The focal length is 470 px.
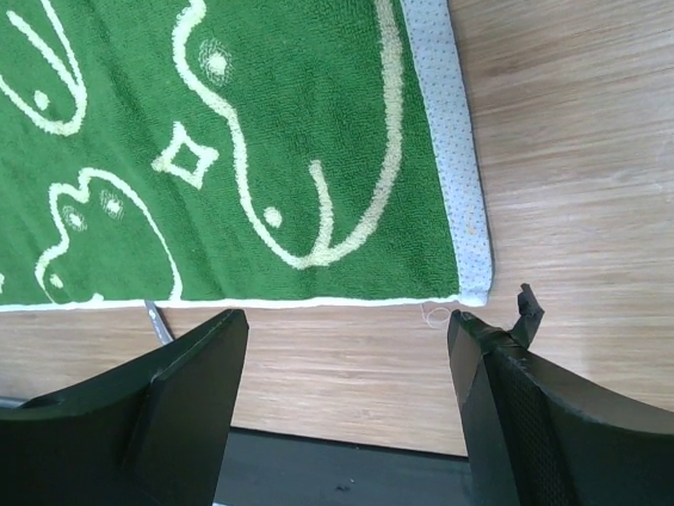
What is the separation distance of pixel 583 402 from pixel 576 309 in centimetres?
15.3

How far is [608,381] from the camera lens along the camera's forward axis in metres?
0.221

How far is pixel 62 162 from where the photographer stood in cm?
30.4

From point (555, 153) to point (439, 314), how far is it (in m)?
0.100

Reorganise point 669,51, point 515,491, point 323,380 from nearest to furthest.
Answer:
point 515,491, point 669,51, point 323,380

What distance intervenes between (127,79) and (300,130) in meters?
0.104

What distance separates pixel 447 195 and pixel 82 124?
21.6 centimetres

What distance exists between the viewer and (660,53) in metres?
0.153

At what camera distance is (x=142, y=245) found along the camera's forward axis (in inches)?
12.30

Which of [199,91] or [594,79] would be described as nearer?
[594,79]

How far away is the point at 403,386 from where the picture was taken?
0.920 ft

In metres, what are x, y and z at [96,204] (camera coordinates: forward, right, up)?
(0.312, -0.158, 0.032)

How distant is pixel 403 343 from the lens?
0.866 feet

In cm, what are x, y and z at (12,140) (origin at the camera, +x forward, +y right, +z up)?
(31.2, -21.2, 7.4)

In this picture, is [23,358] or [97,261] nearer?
[97,261]

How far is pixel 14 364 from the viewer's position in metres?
0.504

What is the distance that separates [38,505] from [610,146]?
7.67 inches

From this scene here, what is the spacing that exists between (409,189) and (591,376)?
129 mm

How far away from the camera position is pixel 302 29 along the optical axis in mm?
196

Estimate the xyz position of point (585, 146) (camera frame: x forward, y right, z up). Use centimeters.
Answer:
(17.6, 9.6, 4.1)

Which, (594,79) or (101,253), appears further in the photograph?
(101,253)

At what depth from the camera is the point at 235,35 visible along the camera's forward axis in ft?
0.697

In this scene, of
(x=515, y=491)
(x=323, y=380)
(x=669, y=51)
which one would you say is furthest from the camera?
(x=323, y=380)
